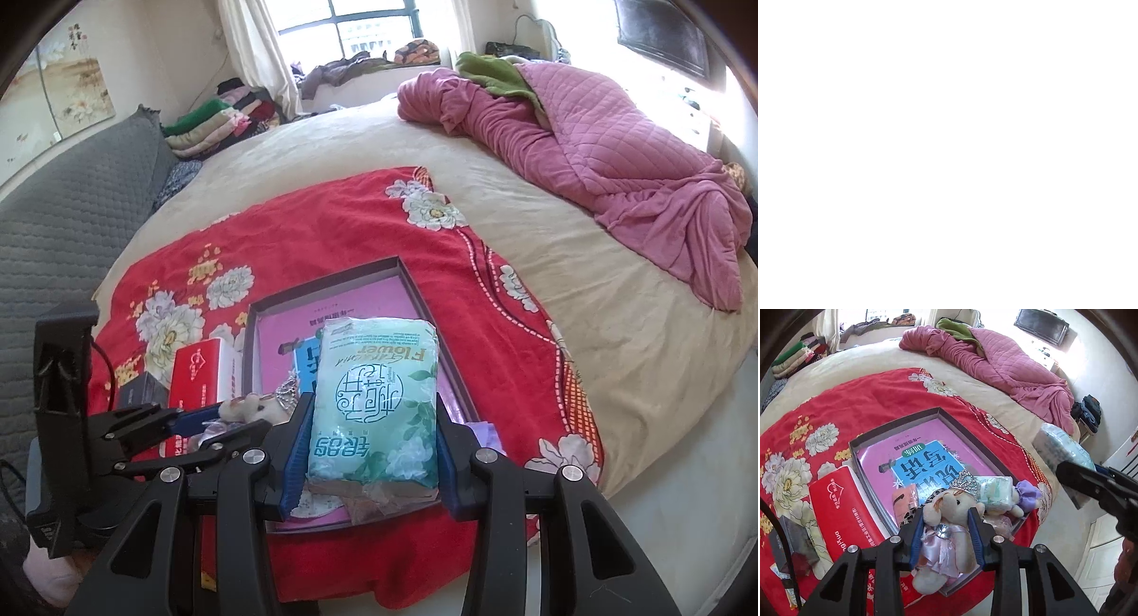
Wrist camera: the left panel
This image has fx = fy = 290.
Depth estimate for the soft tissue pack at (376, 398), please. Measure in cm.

Around 10.1 centimetres.

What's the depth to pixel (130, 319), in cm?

Roughly 51.2 centimetres from the viewpoint.

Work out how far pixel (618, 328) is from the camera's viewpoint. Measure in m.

0.287 metres.

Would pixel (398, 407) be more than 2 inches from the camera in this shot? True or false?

True

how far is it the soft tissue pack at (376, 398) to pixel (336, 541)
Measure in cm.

I'd say 20.9 centimetres.

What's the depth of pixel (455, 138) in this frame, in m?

That's 0.766 metres.

